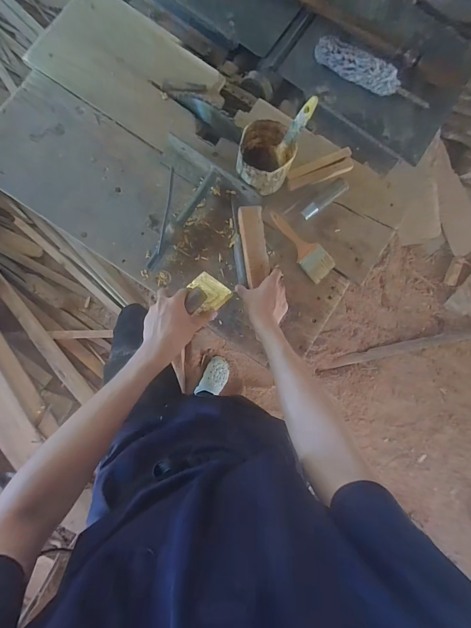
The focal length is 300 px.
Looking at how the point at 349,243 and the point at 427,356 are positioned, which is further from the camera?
the point at 427,356

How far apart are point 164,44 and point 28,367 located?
1276mm

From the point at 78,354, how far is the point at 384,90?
1.492 metres

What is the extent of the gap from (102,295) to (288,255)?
1093 millimetres

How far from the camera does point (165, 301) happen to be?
0.522 m

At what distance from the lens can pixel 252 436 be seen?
47.2 centimetres

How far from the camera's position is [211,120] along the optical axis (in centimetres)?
74.8

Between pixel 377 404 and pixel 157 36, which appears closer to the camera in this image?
pixel 157 36

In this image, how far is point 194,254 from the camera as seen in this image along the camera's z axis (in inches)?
27.34

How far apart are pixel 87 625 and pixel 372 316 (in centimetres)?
157.6

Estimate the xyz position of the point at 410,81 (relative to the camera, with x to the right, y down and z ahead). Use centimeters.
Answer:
(47.7, -63.3, 82.1)

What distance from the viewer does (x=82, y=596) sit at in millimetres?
240

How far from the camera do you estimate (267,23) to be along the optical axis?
79.8cm

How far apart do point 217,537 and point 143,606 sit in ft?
0.241

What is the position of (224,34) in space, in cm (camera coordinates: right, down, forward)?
(-2.8, -74.9, 81.0)

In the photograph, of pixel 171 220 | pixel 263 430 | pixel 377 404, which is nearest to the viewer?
pixel 263 430

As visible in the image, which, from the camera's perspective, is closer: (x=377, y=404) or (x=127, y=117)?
(x=127, y=117)

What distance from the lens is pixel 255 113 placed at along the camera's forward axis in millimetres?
732

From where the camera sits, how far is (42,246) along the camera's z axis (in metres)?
1.455

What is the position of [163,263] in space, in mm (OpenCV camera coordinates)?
(-164, -114, 684)

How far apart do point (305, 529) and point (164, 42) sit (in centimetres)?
95.0

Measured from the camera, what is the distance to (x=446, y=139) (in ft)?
4.323

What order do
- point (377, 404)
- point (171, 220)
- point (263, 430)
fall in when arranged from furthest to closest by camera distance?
point (377, 404), point (171, 220), point (263, 430)
